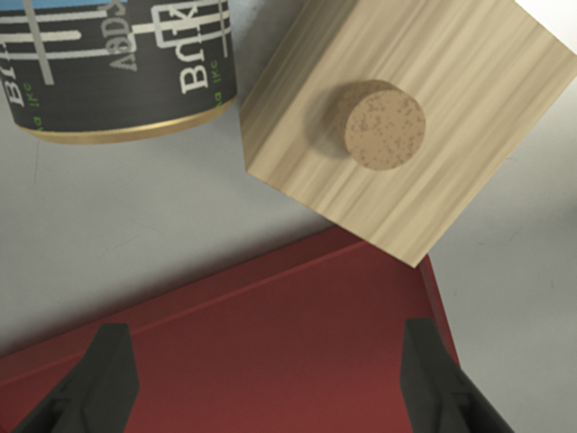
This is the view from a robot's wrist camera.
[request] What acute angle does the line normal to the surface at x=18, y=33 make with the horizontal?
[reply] 62°
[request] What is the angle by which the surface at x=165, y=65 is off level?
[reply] 30°
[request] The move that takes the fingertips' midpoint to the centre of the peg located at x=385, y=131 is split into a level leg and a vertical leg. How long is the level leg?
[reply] 5.5 cm
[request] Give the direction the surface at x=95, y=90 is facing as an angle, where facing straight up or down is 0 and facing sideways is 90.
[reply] 2°
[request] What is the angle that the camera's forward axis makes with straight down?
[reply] 27°
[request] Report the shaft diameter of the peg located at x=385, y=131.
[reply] 2.2 cm
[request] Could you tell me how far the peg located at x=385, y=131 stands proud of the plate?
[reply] 1.4 cm
